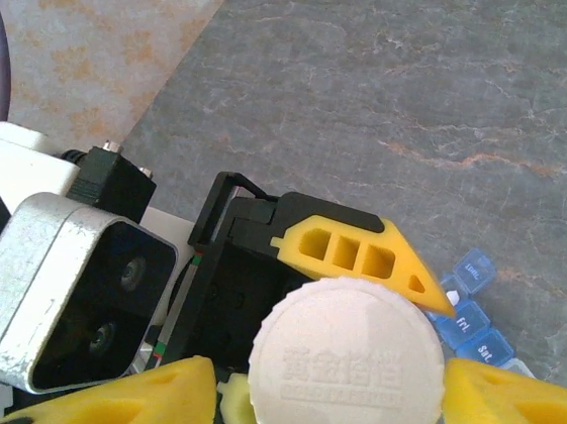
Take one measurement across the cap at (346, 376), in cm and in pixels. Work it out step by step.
True span ≈ 4.0 cm
Opposite edges: (249, 376), (442, 376)
Span in pixels = 442 − 249 = 193 px
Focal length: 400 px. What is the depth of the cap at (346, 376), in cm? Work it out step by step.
Depth = focal length × true span ÷ span in pixels = 400 × 4.0 ÷ 193 = 8.3 cm
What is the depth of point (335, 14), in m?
0.49
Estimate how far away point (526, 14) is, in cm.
38.5
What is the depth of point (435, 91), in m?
0.41
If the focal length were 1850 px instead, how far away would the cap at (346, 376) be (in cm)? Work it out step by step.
Depth = focal length × true span ÷ span in pixels = 1850 × 4.0 ÷ 193 = 38.3 cm
